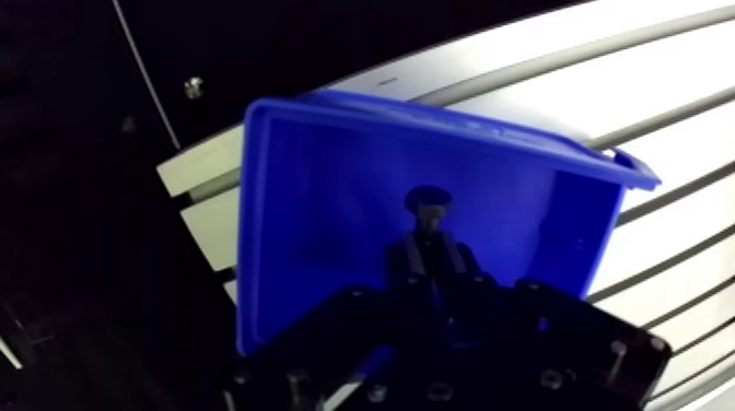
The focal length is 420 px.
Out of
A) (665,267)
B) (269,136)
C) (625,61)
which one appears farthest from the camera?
(665,267)

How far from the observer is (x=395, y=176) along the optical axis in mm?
209

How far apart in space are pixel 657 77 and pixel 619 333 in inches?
6.34

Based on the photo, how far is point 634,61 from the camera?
0.578 ft

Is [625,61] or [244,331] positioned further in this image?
[625,61]

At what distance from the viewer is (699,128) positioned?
18.5cm

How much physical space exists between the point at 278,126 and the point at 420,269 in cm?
7.1

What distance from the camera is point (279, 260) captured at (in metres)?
0.182

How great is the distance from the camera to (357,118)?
12.6cm

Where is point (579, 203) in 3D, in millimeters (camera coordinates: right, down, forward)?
(117, -3, 194)

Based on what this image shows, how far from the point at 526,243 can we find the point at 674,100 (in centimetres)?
12.5

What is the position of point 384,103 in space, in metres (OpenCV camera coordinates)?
(0.015, -0.049, 0.189)

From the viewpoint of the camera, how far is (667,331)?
242 mm

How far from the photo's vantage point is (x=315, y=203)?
21.6 cm

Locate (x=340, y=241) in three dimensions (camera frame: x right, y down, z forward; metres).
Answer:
(-0.006, 0.017, 0.224)

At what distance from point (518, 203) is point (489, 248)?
2.9cm

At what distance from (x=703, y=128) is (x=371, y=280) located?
0.743 feet

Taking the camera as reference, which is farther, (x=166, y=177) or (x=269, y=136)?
(x=166, y=177)

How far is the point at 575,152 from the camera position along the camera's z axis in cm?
15.0

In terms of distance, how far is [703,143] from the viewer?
0.618 ft

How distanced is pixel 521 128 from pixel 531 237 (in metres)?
0.062

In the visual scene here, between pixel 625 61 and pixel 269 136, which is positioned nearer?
pixel 269 136

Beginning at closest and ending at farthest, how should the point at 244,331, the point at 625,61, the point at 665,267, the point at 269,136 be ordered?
the point at 269,136 < the point at 244,331 < the point at 625,61 < the point at 665,267
